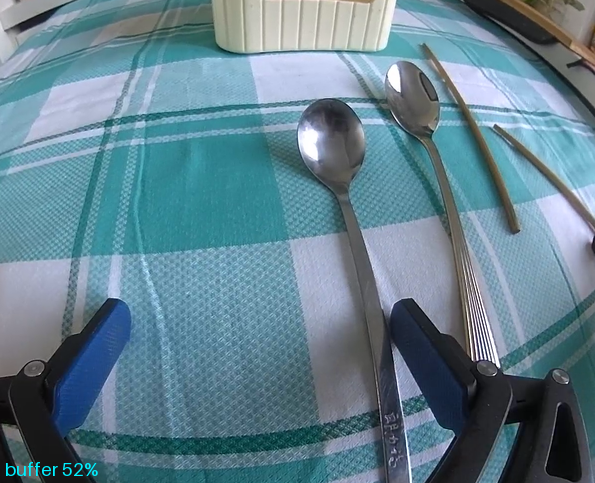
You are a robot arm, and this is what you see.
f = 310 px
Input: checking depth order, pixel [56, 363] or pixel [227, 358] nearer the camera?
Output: Pixel [56, 363].
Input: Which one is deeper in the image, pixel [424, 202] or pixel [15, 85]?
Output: Pixel [15, 85].
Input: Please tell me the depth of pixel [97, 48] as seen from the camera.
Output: Approx. 8.8 inches.
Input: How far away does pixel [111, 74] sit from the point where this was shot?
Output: Approx. 7.6 inches.
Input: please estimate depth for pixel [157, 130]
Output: Approx. 6.3 inches.
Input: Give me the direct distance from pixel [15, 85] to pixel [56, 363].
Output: Approx. 13.2 inches.
